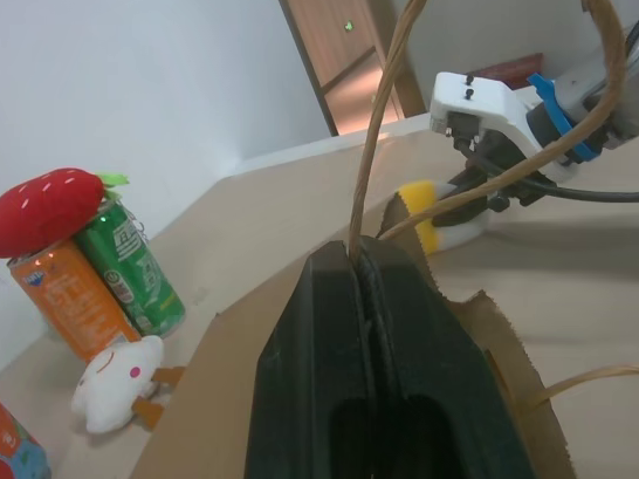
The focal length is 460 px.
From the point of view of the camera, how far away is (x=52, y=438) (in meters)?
0.40

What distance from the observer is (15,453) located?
0.34 metres

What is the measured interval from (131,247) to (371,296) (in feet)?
1.41

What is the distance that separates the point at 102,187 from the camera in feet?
1.39

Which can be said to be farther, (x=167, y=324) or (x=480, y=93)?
(x=167, y=324)

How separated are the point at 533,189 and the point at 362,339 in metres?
0.32

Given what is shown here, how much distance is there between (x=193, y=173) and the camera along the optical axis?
0.85 meters

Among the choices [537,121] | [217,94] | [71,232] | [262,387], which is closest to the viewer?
[262,387]

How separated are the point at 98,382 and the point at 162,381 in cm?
5.0

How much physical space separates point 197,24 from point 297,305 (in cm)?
97.0

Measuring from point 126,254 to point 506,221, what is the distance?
353 mm

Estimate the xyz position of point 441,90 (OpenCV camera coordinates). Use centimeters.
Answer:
(8.2, -10.1, 31.3)

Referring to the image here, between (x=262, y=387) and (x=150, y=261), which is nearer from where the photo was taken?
(x=262, y=387)

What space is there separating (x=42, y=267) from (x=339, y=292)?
16.24 inches

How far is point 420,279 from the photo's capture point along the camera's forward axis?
2.90 inches

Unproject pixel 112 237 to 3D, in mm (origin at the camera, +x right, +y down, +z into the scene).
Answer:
(-199, -3, 444)

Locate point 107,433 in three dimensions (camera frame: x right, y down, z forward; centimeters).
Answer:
(-17.3, 15.9, 37.7)

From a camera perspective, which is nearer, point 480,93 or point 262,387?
point 262,387

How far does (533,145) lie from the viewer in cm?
30.9

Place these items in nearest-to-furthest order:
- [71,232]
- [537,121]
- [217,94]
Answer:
[537,121], [71,232], [217,94]

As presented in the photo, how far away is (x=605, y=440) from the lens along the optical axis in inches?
8.67

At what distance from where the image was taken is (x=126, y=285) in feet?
1.48

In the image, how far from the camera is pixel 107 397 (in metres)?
0.37
